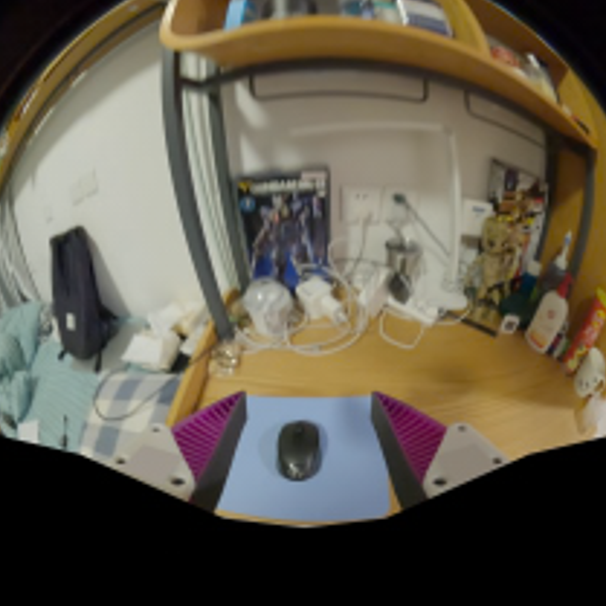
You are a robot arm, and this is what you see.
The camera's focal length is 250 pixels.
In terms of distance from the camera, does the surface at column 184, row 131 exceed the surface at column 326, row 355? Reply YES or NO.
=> NO.
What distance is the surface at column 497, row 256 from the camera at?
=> 460 millimeters.
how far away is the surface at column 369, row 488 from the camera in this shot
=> 272 millimeters.
